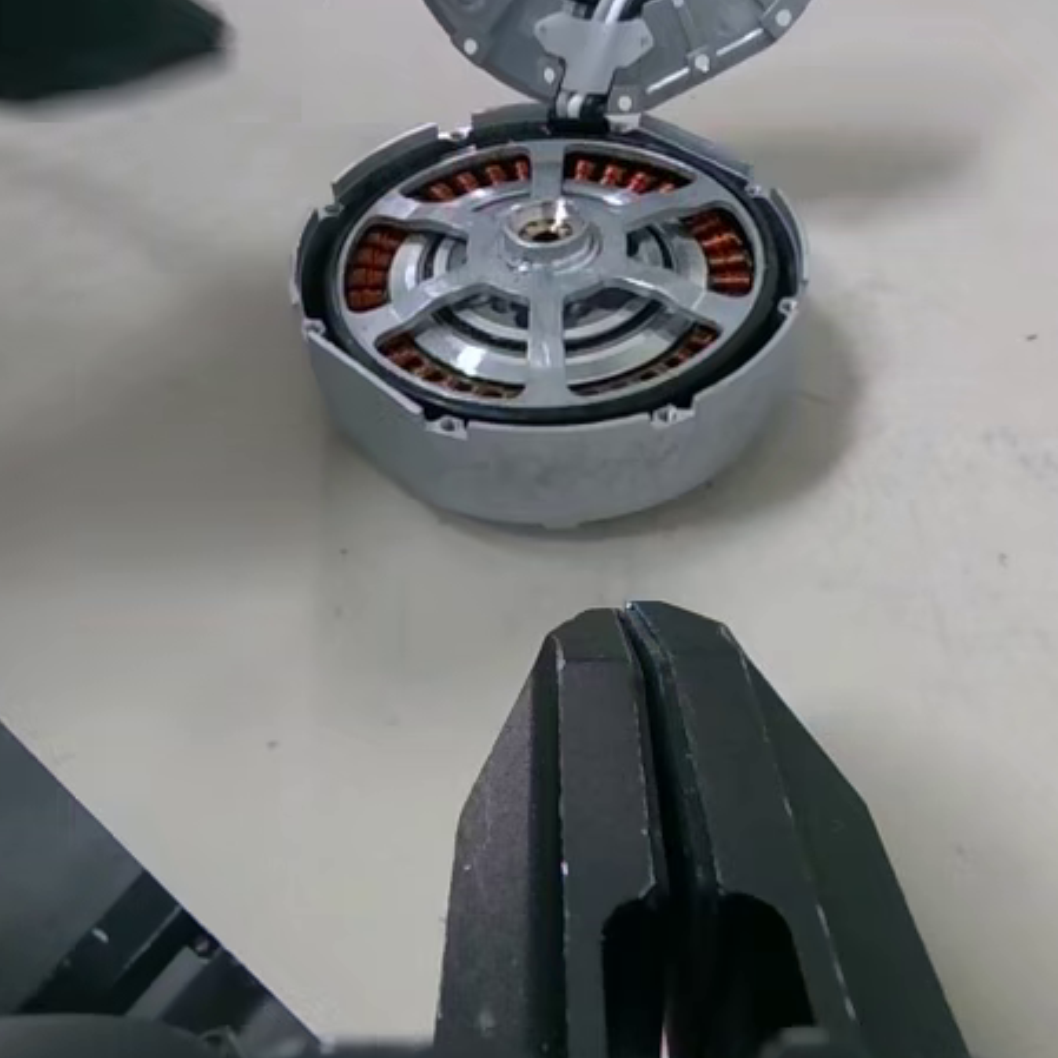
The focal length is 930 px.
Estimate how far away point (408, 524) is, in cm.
16.8
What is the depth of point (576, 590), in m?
0.16
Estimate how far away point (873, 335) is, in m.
0.19
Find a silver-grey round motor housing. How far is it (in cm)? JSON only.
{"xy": [552, 307], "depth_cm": 16.8}
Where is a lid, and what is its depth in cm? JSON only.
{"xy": [571, 41], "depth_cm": 18.8}
